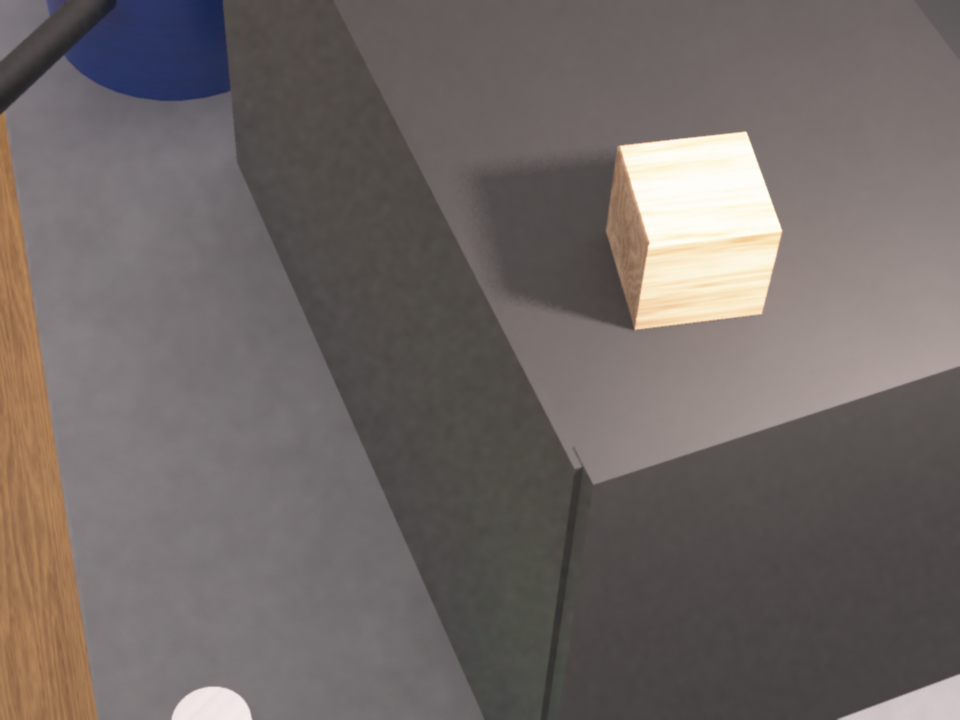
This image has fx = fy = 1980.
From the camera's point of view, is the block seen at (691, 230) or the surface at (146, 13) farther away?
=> The surface at (146, 13)
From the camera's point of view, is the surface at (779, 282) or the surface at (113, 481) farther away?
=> The surface at (113, 481)
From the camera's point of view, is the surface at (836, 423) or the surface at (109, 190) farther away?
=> The surface at (109, 190)
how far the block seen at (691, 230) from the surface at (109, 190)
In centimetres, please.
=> 56.7 cm
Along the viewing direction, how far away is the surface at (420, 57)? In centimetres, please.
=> 85.6 cm
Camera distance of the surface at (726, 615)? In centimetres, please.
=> 86.1 cm
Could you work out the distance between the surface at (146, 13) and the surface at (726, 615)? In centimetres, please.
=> 55.5 cm
